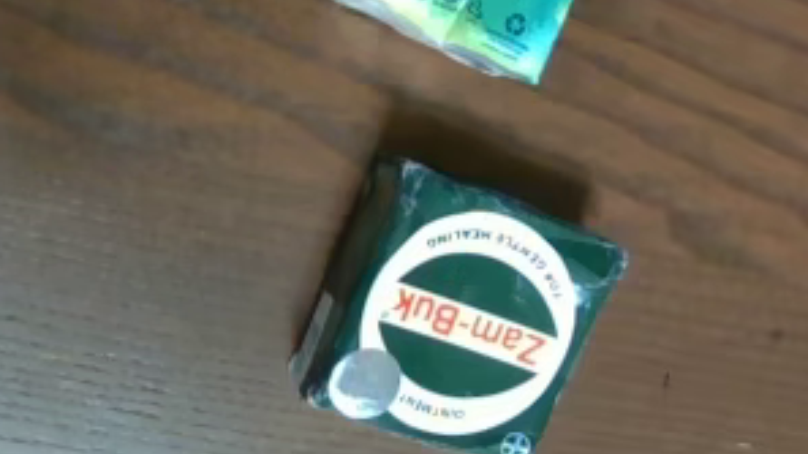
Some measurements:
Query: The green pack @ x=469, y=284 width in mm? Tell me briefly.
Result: Somewhere near 66 mm.
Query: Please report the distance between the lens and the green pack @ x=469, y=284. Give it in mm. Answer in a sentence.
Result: I'd estimate 209 mm.
